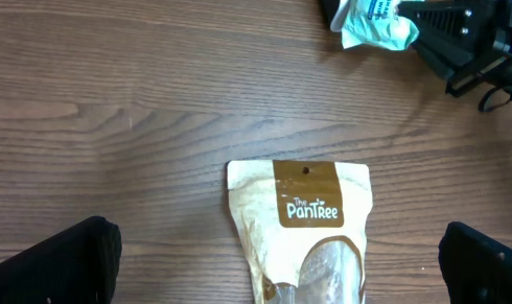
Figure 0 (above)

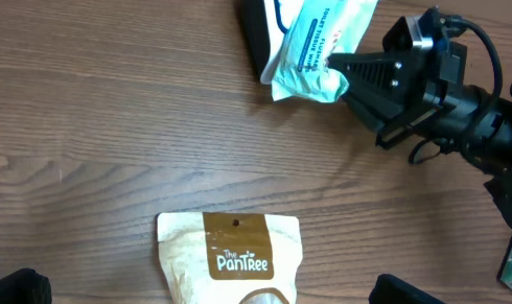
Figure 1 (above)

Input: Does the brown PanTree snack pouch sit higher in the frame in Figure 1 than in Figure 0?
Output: no
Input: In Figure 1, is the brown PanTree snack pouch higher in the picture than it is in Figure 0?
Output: no
